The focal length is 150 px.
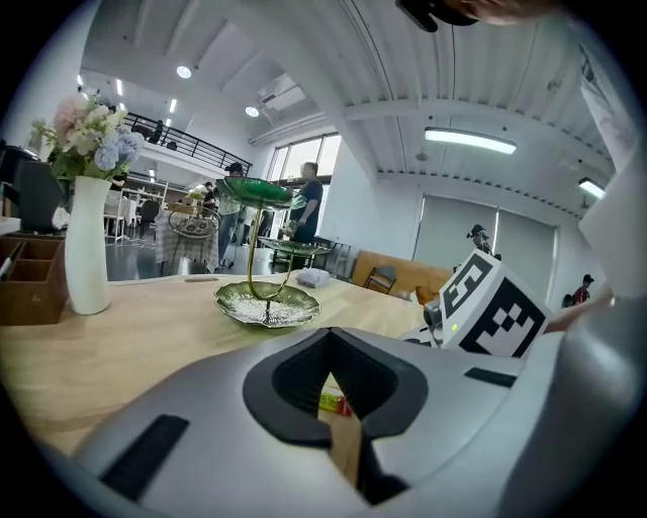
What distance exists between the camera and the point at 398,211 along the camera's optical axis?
3.16 meters

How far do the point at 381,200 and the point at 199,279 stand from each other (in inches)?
142.82

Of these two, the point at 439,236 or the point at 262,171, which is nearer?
the point at 439,236

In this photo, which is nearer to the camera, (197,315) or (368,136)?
(197,315)

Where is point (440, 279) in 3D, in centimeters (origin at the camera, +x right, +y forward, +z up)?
(231.5, 264.7, -47.4)

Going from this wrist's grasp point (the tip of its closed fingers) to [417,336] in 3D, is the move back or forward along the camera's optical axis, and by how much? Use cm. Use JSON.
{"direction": "forward", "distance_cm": 4.6}

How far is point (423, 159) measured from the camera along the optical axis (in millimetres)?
1834

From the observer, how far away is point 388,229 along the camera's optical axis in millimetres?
3257

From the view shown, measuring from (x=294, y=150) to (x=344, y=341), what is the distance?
240.39 inches

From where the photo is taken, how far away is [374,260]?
3267 mm

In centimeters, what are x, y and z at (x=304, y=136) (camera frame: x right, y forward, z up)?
(-70.4, 438.4, 409.0)

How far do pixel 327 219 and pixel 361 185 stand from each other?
1205 mm

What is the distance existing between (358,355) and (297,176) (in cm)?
532.4

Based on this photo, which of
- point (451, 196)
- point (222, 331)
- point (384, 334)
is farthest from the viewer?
point (451, 196)

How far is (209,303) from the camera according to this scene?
31.8 cm

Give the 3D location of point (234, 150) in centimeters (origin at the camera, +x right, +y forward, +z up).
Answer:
(-353.9, 468.9, 411.2)

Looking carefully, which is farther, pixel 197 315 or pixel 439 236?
pixel 439 236

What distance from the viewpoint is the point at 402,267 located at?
3.00m

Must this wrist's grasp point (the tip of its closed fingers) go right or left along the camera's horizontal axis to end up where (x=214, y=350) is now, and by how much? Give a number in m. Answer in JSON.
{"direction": "left", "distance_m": 0.184}

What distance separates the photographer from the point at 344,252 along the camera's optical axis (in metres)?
3.45

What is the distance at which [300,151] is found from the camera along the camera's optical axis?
4602 millimetres

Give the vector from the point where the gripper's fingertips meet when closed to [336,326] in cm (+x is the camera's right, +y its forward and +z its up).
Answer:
(1.9, 26.3, -12.7)

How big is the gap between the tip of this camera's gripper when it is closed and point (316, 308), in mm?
255

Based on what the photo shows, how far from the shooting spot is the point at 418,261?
3.06 m

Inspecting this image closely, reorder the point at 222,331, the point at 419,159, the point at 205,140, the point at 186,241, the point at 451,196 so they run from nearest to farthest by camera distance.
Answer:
the point at 222,331 → the point at 186,241 → the point at 419,159 → the point at 451,196 → the point at 205,140

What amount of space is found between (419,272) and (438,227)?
3.662 ft

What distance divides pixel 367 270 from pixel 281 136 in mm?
5472
